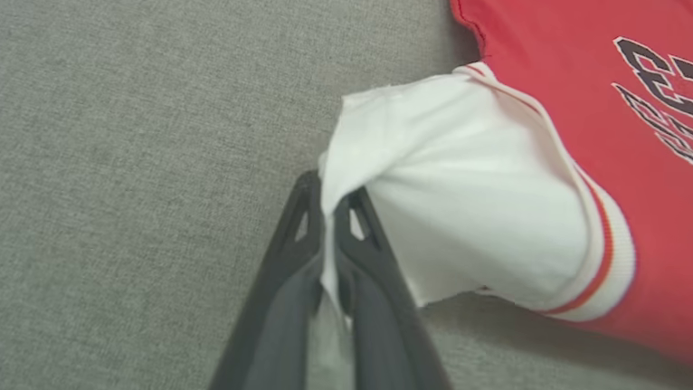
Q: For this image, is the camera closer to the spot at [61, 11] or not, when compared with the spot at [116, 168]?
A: no
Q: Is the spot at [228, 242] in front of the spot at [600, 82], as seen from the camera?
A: yes
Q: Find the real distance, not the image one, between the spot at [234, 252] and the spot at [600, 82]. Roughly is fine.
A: Roughly 21 cm.
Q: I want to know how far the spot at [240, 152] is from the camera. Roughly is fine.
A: Close to 19 cm.
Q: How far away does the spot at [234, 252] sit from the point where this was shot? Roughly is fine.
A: 17 cm from the camera.
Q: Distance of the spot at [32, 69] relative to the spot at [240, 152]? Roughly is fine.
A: approx 10 cm
